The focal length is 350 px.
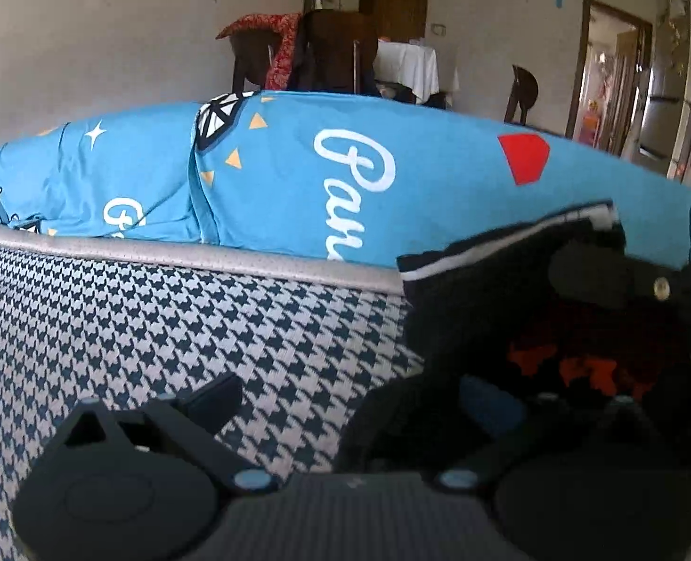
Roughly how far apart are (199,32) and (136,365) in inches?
69.00

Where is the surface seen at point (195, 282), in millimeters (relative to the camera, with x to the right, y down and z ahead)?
(-152, 1, 332)

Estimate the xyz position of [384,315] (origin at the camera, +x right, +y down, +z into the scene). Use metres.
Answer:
(0.034, 0.031, 0.305)

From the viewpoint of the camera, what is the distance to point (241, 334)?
10.97 inches

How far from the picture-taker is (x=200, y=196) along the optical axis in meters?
0.353

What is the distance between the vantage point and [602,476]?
0.163 feet

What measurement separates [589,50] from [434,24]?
72.06 inches

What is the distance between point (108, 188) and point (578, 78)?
4.285 meters

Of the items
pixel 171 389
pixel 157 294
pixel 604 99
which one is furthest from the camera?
pixel 604 99

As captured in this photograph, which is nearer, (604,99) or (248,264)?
(248,264)

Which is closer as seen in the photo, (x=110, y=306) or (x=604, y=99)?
(x=110, y=306)

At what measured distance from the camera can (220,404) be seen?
0.118 meters

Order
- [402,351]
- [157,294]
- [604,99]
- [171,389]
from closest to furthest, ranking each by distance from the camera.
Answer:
[171,389]
[402,351]
[157,294]
[604,99]

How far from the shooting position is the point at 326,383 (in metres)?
0.244

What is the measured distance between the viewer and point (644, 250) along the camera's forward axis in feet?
0.991

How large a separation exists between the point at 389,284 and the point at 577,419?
26.5cm

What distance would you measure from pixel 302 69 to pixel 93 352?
139.2 cm

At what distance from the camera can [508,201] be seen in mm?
319

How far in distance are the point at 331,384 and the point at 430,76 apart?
1.751 metres

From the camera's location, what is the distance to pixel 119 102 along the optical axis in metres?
1.094

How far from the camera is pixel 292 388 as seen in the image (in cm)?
23.9

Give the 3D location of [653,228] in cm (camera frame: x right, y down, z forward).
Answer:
(36.4, -6.6, 29.3)

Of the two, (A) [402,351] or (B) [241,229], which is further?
(B) [241,229]
